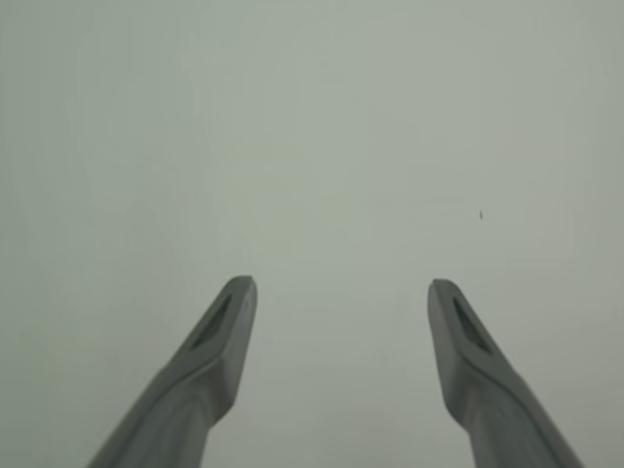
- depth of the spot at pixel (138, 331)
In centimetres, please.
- 59.0 cm.
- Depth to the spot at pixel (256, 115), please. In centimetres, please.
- 51.4 cm.
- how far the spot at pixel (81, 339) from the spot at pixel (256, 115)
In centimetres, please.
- 38.8 cm.
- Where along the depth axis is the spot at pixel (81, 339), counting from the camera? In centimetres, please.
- 61.4 cm.
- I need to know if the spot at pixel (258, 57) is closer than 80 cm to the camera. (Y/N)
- Y.
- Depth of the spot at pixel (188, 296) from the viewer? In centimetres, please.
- 56.6 cm.
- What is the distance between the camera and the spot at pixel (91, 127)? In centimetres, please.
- 56.6 cm.
